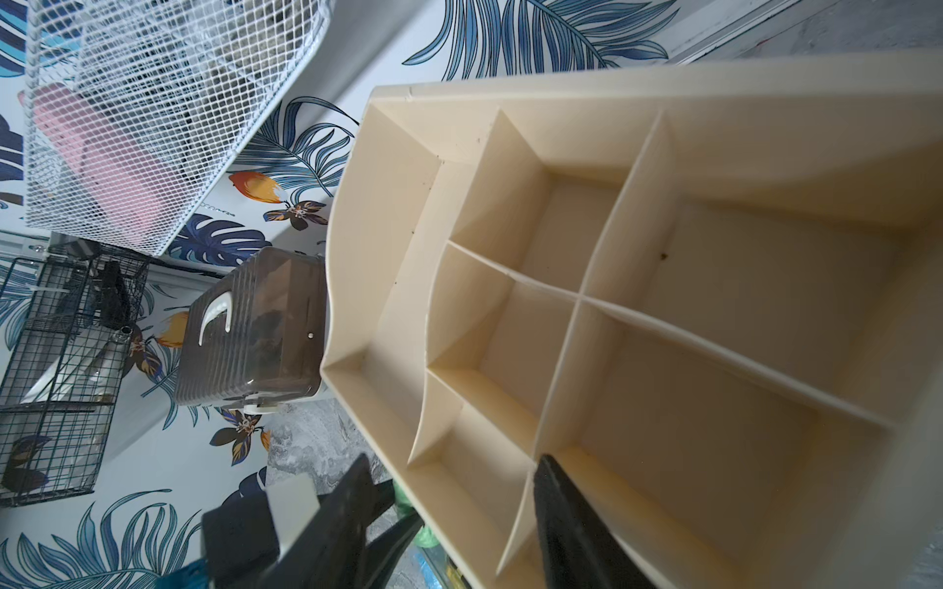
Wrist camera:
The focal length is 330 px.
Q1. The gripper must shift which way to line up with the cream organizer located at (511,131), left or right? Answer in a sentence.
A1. Measured against the claw, the cream organizer located at (511,131) lies right.

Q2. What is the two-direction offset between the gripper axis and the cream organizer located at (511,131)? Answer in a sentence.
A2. The sideways and vertical offset from the gripper's axis to the cream organizer located at (511,131) is 1.9 centimetres to the right and 8.2 centimetres up.

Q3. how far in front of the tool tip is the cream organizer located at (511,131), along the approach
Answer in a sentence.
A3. Along the gripper's pointing direction, the cream organizer located at (511,131) lies ahead of the fingertips by 7.2 centimetres.

